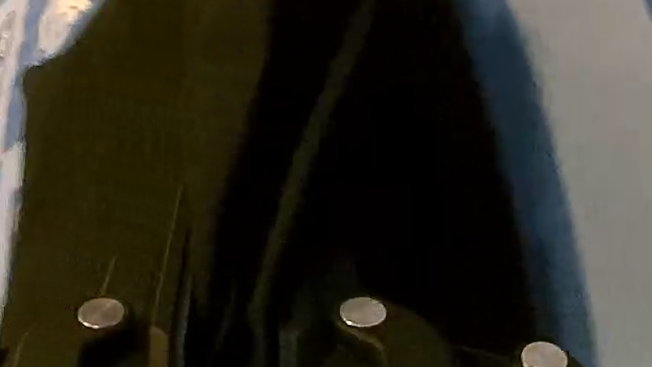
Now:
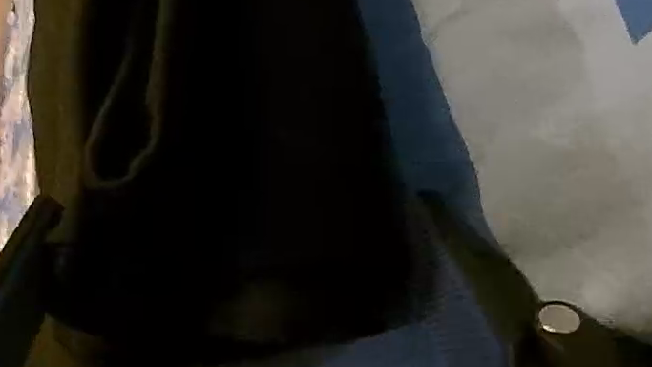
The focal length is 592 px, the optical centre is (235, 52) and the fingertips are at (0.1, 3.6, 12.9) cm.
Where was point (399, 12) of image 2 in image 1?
[546, 187]
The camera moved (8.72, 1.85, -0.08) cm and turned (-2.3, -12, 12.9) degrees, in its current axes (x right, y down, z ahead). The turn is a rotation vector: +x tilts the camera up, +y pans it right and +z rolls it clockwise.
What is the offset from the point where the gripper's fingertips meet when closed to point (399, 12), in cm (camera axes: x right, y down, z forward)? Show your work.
In image 1: (546, 187)
Lens distortion: too large to triangulate
Depth by eye ≈ 12.6 cm
Right of the camera = (x - centre x) · depth / focal length = (399 - 235) · 12.6 / 592 = 3.5 cm
Down from the camera = (y - centre y) · depth / focal length = (12 - 52) · 12.6 / 592 = -0.9 cm
From the fingertips = (right, down, depth) - fingertips = (3.5, -0.9, 12.6) - (0.1, 3.6, 12.9) = (3.4, -4.5, -0.3) cm
Between the fingers? no
